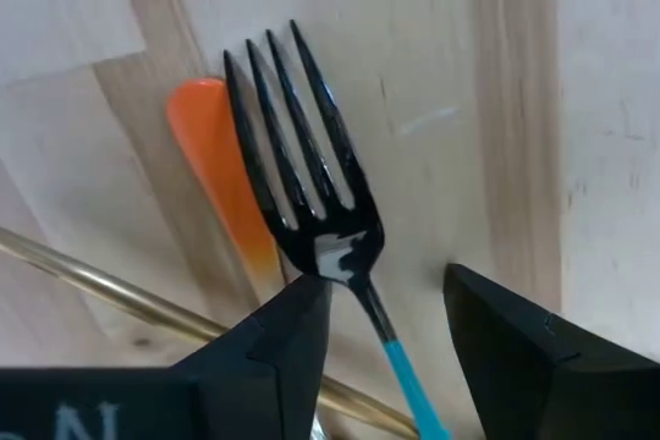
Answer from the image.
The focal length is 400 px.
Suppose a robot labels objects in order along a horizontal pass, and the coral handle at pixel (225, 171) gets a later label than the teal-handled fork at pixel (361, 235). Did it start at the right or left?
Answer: right
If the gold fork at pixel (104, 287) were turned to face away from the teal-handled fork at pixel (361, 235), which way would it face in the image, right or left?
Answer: left
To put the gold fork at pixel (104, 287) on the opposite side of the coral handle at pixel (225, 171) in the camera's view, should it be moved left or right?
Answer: right
